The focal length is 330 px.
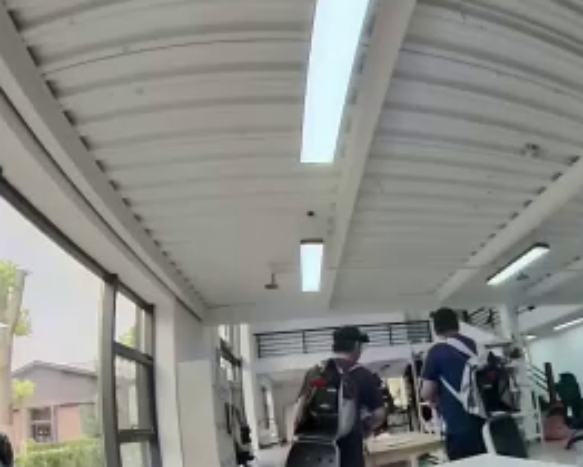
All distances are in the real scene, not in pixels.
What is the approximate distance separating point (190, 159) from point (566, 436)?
599.1 centimetres

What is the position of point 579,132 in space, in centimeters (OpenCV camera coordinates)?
(211.8, -100.4, 213.4)

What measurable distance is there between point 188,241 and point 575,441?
223.99 inches

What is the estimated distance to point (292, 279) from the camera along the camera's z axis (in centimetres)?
473.2

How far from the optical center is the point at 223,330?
17.682 feet

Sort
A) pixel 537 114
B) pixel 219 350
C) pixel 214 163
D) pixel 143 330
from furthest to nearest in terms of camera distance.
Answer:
pixel 219 350 → pixel 143 330 → pixel 214 163 → pixel 537 114

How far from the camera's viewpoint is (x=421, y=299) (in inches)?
196.17

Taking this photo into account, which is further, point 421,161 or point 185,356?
point 185,356

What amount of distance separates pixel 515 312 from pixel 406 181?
329.5 centimetres

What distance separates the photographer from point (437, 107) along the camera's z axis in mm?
2218

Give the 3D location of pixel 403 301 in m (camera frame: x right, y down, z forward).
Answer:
(1.725, 1.002, 5.002)

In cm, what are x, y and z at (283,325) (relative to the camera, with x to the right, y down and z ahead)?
(-15.9, 141.4, 526.0)

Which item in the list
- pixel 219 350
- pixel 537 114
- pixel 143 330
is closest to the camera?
pixel 537 114

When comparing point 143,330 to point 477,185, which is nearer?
point 477,185

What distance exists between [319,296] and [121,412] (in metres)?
3.158

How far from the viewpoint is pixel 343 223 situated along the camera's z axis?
3.124 meters

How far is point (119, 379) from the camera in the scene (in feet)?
10.750

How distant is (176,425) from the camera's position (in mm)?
3584

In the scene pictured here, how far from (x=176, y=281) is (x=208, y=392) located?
137.9 cm

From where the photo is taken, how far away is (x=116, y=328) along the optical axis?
3.482m

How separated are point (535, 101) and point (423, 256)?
8.414 ft

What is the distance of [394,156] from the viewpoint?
8.778 feet
